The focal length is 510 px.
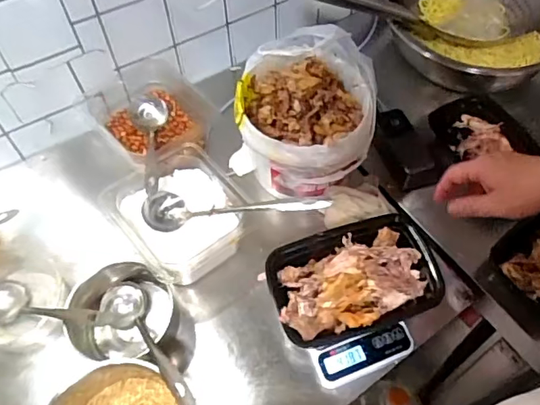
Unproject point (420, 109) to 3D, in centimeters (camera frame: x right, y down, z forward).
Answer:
(33.5, -20.4, 109.5)

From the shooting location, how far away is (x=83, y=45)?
30.66 inches

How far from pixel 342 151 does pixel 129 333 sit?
0.374m

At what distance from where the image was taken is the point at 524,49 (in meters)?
0.931

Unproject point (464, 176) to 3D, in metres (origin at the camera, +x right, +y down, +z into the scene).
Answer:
(0.235, -0.031, 0.585)

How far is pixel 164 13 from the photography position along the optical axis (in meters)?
0.818

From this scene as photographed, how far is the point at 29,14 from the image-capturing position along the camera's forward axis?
0.705 m

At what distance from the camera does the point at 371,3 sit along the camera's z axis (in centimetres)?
81.4

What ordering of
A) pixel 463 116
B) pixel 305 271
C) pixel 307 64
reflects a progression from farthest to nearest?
pixel 463 116 > pixel 307 64 > pixel 305 271

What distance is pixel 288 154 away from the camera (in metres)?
0.676

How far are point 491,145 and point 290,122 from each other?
350mm

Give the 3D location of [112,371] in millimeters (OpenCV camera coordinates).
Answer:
(-176, 194, 601)

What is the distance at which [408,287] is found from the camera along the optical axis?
0.631 metres

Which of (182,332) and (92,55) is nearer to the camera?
(182,332)

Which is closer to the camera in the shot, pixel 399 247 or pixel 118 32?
pixel 399 247

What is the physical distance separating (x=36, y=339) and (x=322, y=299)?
38.0 cm

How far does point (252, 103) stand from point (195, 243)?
21.8 centimetres

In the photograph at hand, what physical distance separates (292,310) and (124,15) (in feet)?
1.642

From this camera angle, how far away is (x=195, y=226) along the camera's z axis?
731mm

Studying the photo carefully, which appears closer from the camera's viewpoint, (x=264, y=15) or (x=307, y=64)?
(x=307, y=64)

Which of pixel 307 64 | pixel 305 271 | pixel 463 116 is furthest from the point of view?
pixel 463 116

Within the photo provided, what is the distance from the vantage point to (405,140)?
0.823 meters

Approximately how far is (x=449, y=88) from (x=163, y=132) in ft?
1.704
